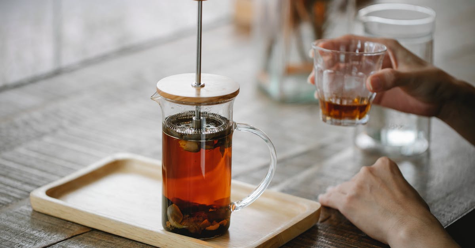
Between the wooden lid of press at pixel column 197, row 94 and the tall clear glass at pixel column 420, row 43, how far is it?
[1] 0.490 m
[2] 0.114 m
[3] 0.236 m
-> 1
Does the tall clear glass at pixel column 420, row 43 lie farther from the camera than the wooden lid of press?
[1] No
[2] Yes
-> 2
What distance separates the glass teapot from the camera?
[1] 1.609 m
[2] 0.506 m
[3] 2.869 m
[4] 0.902 m
-> 4
depth of the spot at column 140, row 88
[1] 1.520 m
[2] 1.056 m
[3] 2.187 m
-> 1
